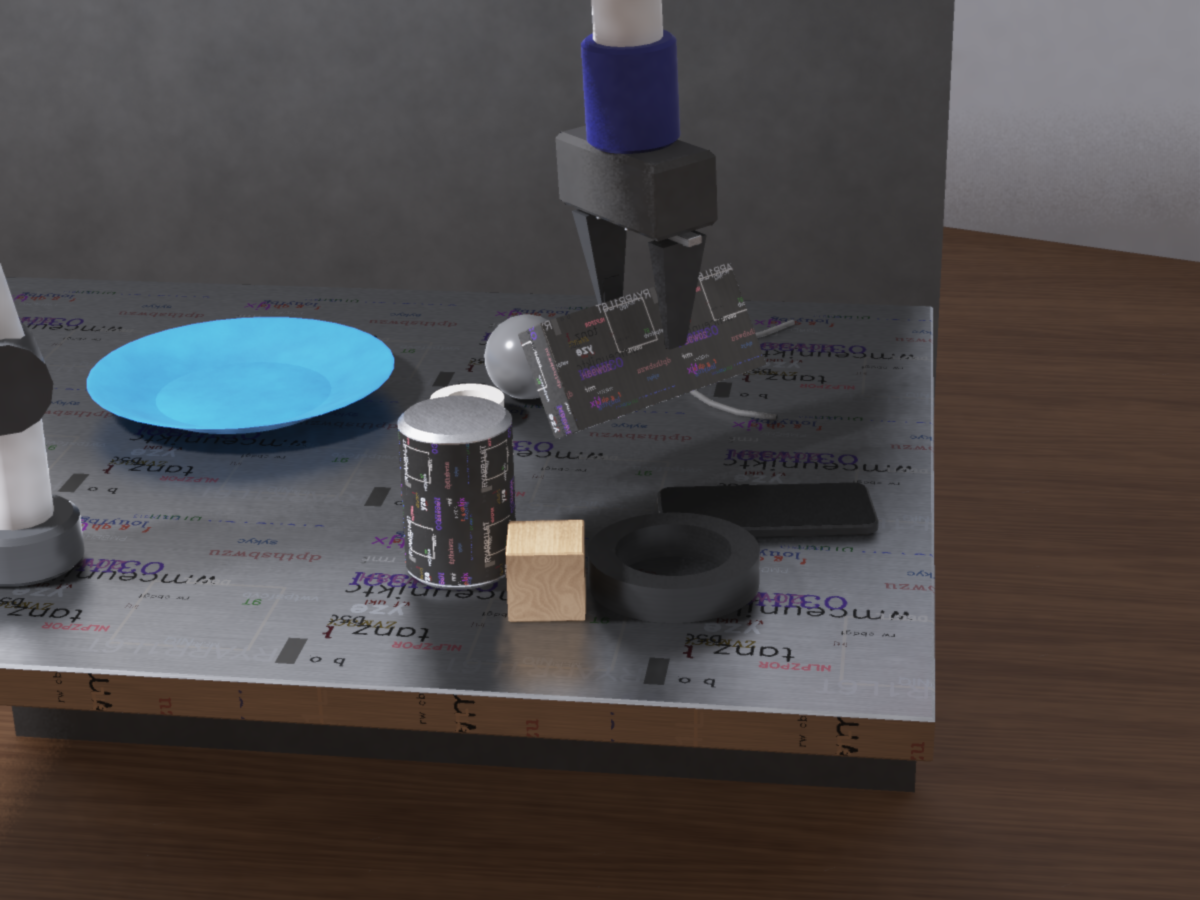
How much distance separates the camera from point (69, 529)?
140.7cm

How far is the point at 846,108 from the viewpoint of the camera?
2.021 meters

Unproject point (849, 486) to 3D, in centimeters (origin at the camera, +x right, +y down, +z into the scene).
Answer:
(17.7, 2.6, 150.3)

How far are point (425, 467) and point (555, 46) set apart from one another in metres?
0.796

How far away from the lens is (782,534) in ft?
4.745

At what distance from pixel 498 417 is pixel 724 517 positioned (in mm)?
190

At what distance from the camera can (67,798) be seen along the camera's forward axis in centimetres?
232.8

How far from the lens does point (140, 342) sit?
68.82 inches

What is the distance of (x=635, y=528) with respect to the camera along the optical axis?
4.625ft

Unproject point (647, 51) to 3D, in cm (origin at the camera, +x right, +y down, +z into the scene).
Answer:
(3.2, -26.7, 142.4)

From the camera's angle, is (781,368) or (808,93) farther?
(808,93)

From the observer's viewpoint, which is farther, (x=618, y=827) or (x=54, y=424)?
(x=618, y=827)

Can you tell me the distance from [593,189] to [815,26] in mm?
585

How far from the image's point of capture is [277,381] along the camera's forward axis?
1717mm

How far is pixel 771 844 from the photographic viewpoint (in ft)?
7.301

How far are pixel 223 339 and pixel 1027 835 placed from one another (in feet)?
3.348

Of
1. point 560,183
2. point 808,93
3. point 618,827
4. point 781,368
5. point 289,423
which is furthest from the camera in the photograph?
point 618,827
